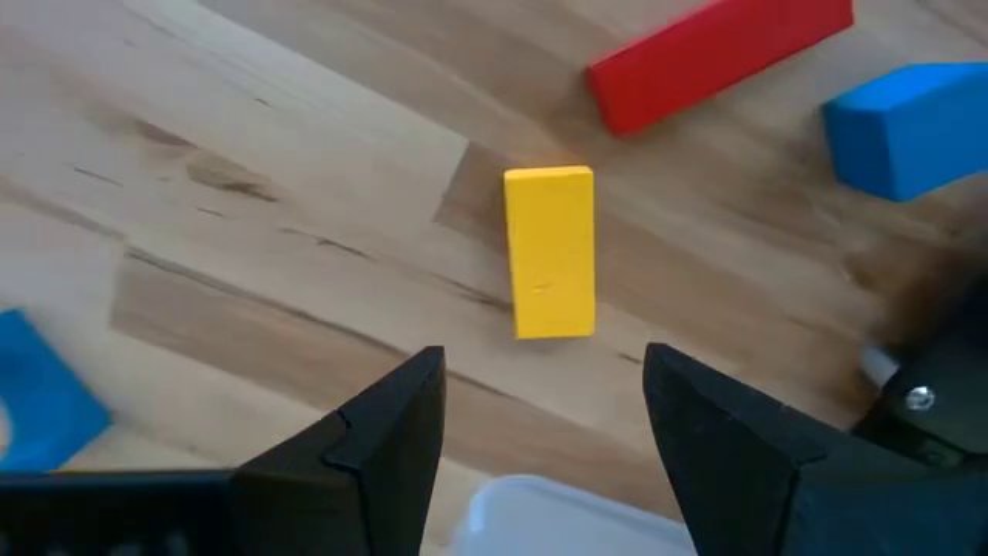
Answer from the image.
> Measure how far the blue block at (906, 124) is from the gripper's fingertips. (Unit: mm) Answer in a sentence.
The separation between the fingertips and the blue block at (906, 124) measures 131 millimeters.
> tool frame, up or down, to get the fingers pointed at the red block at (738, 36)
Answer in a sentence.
In the gripper's own frame, pointing straight at the red block at (738, 36) requires the gripper to move up.
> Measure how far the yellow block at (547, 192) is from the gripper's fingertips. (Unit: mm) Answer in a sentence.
The separation between the fingertips and the yellow block at (547, 192) measures 74 millimeters.
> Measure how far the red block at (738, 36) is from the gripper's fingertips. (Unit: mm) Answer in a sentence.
The separation between the fingertips and the red block at (738, 36) measures 118 millimeters.
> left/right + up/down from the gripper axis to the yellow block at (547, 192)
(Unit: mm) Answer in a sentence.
To line the gripper up with the yellow block at (547, 192) in its own frame, it should move 5 millimeters to the right and 24 millimeters up.
